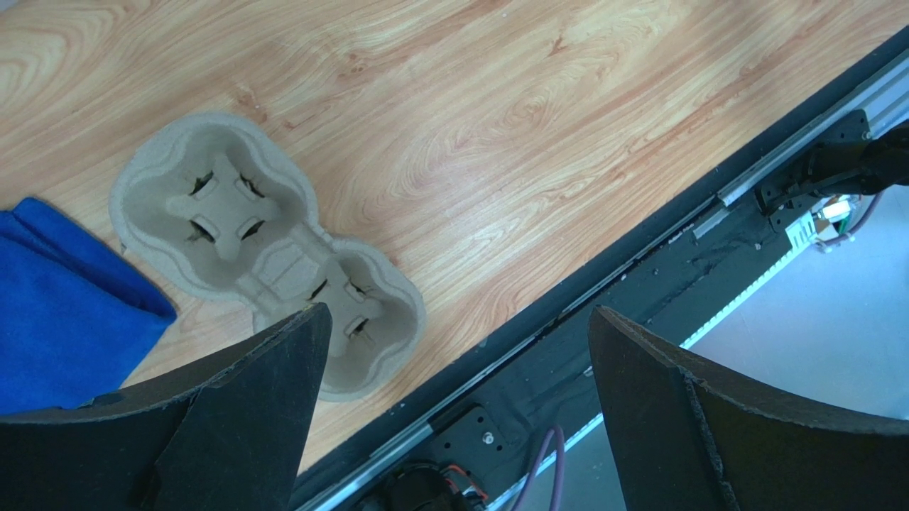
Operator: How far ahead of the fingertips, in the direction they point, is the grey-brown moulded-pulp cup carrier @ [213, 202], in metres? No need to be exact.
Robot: 0.15 m
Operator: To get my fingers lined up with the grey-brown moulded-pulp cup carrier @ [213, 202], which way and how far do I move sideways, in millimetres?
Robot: left by 174 mm
